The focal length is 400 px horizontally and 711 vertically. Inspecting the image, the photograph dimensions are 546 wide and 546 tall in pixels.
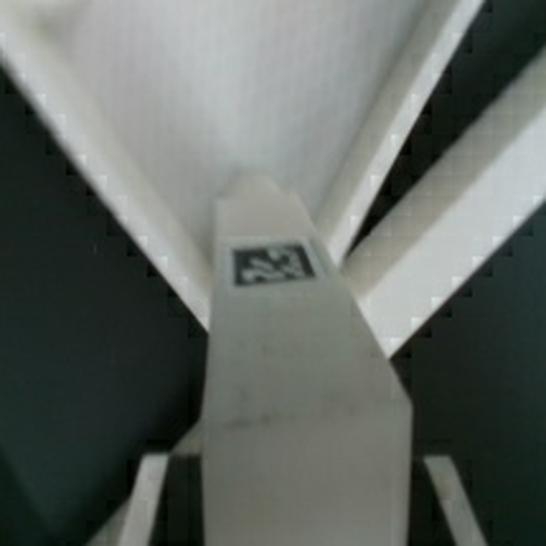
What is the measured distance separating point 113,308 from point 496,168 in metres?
0.167

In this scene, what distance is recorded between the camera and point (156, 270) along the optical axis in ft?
0.601

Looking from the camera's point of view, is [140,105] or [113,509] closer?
[140,105]

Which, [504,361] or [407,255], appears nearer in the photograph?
[407,255]

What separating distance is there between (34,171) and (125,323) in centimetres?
5.2

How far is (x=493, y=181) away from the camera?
0.530 ft

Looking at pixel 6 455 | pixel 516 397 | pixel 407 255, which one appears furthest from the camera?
pixel 516 397

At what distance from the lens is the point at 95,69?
0.539 ft

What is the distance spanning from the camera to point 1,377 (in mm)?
184

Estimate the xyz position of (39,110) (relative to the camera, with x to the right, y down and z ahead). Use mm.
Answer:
(-96, -38, 166)

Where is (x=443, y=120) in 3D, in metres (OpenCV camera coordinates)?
(0.077, -0.039, 0.183)

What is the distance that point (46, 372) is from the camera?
0.611ft

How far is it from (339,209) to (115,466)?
0.129 meters

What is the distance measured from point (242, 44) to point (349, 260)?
0.071 meters

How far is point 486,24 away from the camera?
6.95 inches

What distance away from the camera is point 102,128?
167 mm

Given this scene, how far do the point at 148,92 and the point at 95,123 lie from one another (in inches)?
0.89

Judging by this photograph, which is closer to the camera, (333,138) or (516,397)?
(333,138)

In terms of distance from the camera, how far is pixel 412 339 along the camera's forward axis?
0.662 feet

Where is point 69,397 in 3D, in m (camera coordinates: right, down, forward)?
(-0.095, 0.033, 0.189)

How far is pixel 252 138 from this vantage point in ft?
0.575

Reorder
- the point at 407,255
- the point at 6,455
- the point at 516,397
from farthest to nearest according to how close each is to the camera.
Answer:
1. the point at 516,397
2. the point at 6,455
3. the point at 407,255
